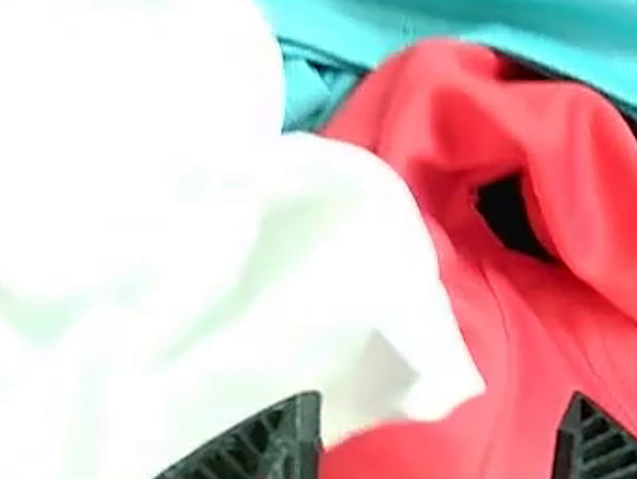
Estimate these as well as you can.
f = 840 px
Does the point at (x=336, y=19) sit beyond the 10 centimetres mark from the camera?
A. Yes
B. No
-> A
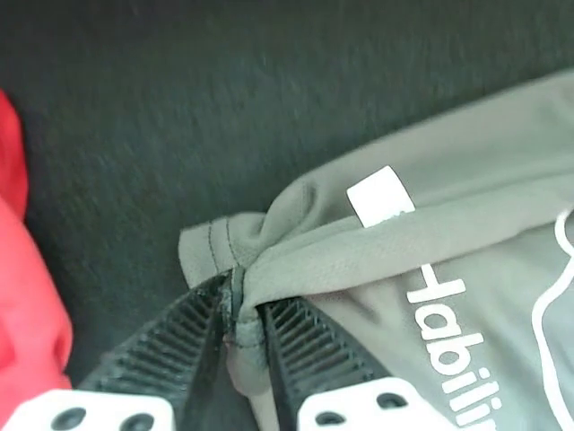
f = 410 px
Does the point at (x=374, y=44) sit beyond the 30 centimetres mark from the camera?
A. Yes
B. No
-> B
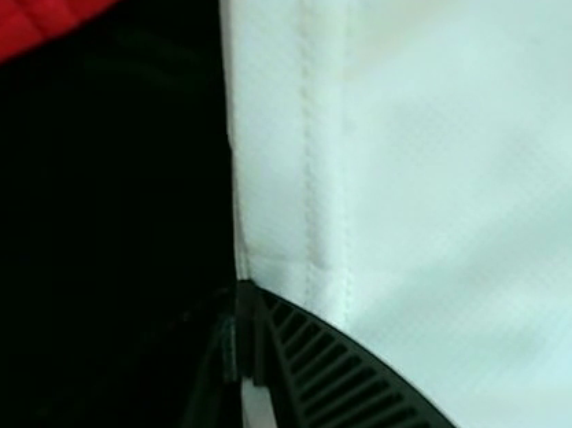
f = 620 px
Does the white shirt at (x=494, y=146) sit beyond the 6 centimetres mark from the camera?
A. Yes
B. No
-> A
